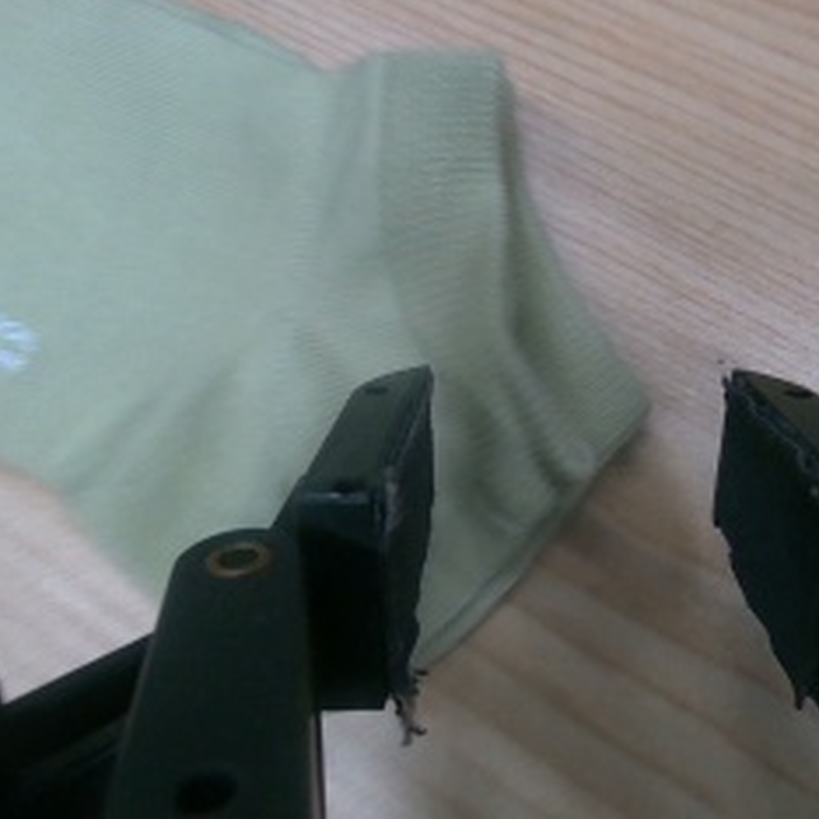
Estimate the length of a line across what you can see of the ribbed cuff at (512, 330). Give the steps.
True size ≈ 8.2 cm
Edges: (484, 54), (535, 552)
Size in pixels = sqrt((535 - 484)^2 + (552 - 54)^2) = 501 px
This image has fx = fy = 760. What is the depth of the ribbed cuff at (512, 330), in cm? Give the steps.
Distance from the camera = focal length * true size / size in pixels = 760 * 8.2 / 501 = 12.4 cm
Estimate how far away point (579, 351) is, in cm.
12.4
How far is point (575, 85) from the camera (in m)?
0.136
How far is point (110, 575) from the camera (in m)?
0.116
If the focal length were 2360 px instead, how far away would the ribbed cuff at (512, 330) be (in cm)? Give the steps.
Distance from the camera = focal length * true size / size in pixels = 2360 * 8.2 / 501 = 38.6 cm
